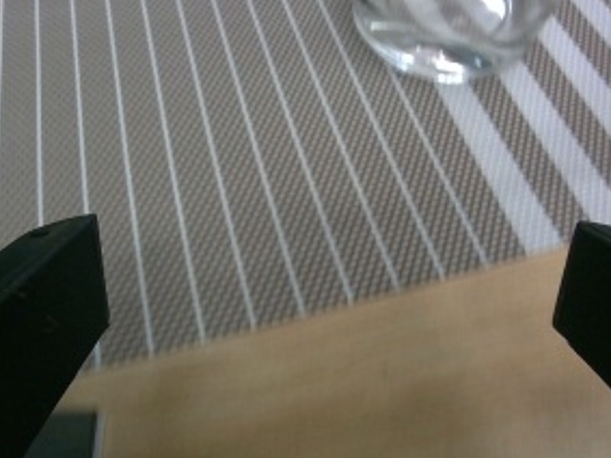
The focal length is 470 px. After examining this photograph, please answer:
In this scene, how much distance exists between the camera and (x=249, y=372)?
113mm

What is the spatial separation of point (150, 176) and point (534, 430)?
0.12m

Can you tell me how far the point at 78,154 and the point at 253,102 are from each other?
0.06 meters

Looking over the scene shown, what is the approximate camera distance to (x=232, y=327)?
0.385ft

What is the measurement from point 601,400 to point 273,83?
0.417 ft

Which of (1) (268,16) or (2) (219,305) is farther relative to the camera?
(1) (268,16)

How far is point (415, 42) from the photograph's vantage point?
0.17 m

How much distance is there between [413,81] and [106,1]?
0.12 meters

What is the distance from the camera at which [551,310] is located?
12.3 centimetres

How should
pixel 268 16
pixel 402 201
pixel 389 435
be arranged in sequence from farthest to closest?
pixel 268 16 > pixel 402 201 > pixel 389 435

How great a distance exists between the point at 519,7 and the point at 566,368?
13.2 centimetres

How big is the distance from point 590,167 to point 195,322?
124 millimetres

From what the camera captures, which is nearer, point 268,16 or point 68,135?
point 68,135

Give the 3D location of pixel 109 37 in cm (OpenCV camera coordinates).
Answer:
(-7.0, -6.8, 16.2)

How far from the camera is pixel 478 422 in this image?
0.362ft

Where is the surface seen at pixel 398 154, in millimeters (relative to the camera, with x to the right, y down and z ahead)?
(28, -23, 143)

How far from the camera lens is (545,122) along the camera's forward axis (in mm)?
151

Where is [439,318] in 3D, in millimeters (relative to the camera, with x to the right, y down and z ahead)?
(34, 23, 121)

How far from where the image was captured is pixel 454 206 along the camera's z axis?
136 mm

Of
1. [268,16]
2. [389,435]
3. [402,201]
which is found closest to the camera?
[389,435]

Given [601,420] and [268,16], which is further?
[268,16]

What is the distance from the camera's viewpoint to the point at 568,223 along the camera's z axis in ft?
0.44

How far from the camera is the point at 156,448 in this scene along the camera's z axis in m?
0.10
